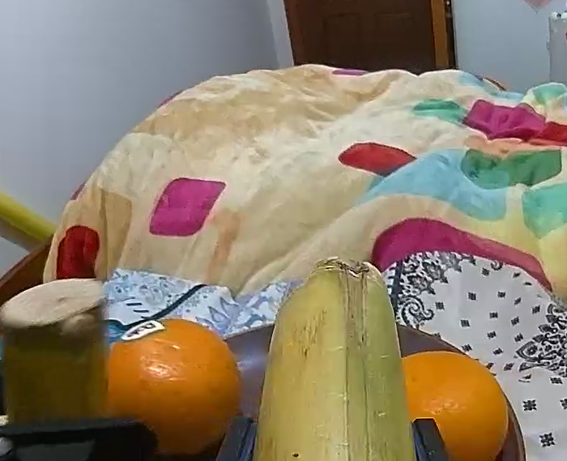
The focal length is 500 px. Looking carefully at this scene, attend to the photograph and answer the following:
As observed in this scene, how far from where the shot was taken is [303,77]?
3.063 feet

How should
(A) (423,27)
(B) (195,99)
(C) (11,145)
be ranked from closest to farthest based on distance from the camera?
(B) (195,99) < (C) (11,145) < (A) (423,27)

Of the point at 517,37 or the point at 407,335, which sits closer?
the point at 407,335

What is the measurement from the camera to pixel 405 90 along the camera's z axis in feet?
2.770

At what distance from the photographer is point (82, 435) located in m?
0.114

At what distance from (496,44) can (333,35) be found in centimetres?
107.4

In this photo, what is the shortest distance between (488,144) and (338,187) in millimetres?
302

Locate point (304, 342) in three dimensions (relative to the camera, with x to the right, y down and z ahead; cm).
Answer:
(0.5, 2.5, 11.2)

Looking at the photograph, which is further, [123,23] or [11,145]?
[123,23]

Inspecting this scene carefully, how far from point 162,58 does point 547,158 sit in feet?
5.595

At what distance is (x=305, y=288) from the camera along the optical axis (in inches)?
5.12

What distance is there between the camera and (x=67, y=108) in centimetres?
149.9

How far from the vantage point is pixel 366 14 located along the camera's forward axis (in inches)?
96.18

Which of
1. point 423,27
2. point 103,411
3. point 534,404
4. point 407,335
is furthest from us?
point 423,27

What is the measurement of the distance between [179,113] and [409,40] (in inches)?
78.69

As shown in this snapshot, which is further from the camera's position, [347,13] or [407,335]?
[347,13]

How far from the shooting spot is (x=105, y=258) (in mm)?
665

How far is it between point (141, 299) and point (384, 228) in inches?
9.09

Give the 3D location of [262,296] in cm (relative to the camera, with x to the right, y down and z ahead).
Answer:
(-1.8, 5.8, 44.1)

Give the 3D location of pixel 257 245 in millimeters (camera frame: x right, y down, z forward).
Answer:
(-26, 14, 507)

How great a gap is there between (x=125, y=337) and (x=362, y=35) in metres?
2.578

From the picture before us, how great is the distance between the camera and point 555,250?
389 mm

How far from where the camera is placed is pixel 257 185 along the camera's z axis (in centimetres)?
56.9
